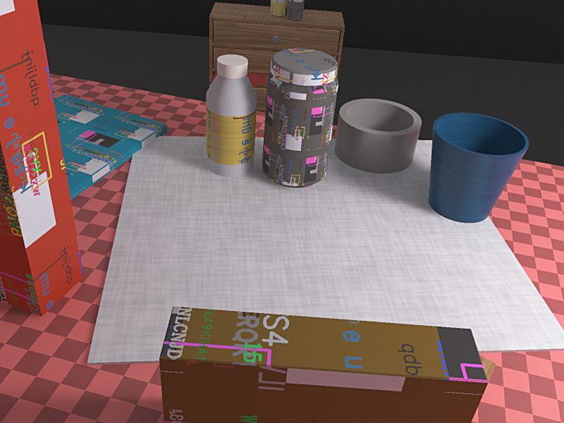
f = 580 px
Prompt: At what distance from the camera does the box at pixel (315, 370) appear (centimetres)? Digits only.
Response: 30.9

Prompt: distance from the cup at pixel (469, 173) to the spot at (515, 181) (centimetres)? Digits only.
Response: 15.2

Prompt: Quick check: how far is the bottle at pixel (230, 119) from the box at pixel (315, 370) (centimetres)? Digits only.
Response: 32.9

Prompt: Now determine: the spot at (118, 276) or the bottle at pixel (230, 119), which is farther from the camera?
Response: bottle at pixel (230, 119)

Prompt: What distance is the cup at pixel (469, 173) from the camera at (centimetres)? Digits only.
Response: 53.6

